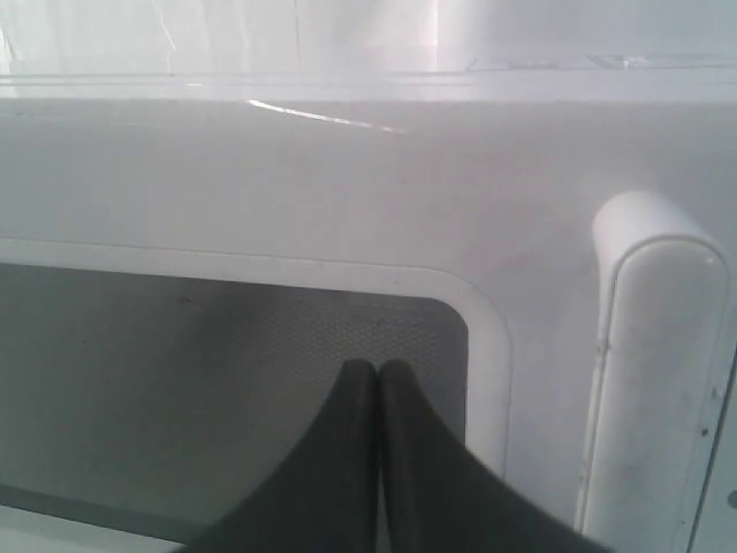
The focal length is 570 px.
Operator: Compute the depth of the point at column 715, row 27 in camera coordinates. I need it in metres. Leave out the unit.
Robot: 0.477
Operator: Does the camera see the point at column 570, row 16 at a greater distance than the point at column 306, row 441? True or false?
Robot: true
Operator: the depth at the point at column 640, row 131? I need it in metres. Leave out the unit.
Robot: 0.128
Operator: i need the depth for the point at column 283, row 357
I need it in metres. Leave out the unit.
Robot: 0.186
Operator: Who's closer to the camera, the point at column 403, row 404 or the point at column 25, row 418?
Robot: point at column 403, row 404
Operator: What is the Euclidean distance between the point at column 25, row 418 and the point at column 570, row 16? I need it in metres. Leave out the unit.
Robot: 0.496
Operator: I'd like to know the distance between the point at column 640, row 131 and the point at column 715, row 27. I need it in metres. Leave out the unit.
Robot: 0.448
